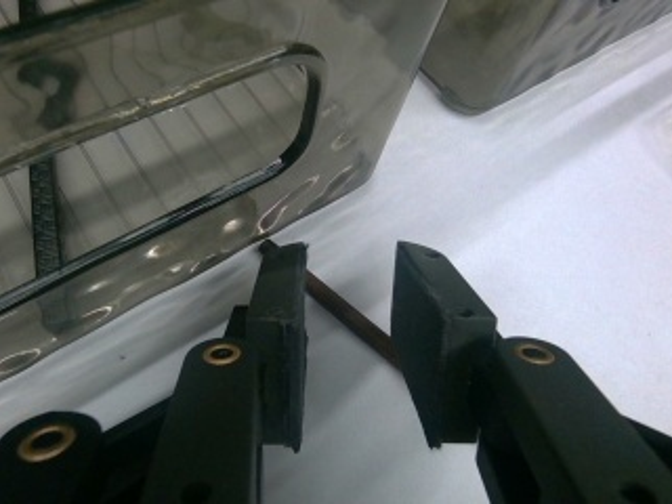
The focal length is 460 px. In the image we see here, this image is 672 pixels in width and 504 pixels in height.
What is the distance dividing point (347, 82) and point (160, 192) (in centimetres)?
6.4

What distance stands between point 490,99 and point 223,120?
3.37 inches

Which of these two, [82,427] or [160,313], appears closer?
[82,427]

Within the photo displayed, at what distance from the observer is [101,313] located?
10.0cm

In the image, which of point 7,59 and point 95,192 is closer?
point 7,59

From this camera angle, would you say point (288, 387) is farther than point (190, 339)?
No

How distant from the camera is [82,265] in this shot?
0.08m

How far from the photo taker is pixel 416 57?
0.09m

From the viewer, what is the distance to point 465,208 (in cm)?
13.9

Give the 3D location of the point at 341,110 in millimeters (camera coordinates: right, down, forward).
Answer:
(1, -28, 91)

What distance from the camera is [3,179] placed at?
115mm

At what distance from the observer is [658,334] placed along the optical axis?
0.13 m

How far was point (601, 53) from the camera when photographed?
179mm

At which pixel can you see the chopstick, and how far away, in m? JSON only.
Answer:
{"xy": [349, 316], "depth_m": 0.118}

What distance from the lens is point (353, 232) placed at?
130 millimetres

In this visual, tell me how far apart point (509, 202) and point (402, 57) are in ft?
0.23

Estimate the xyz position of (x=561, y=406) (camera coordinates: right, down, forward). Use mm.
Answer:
(29, 20, 60)

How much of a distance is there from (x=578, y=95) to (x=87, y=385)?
181 mm
